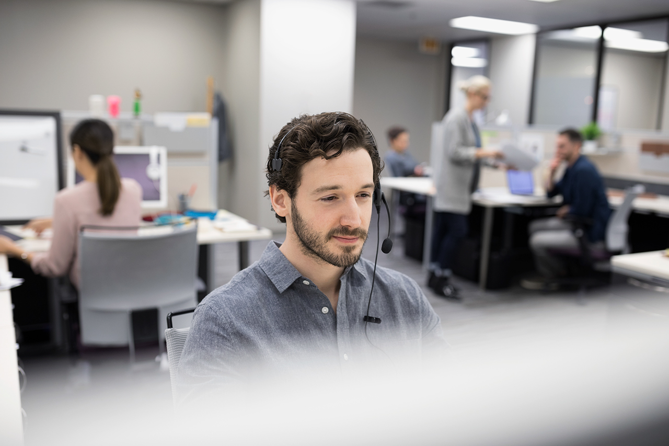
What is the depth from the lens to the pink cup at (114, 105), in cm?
297.7
